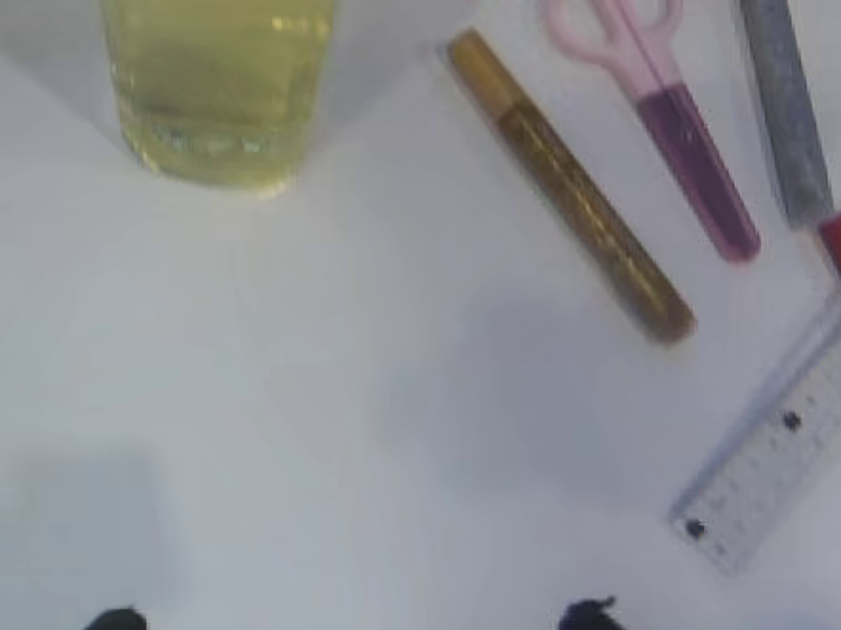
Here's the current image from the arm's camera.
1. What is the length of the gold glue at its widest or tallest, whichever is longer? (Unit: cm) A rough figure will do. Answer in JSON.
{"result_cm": 13}
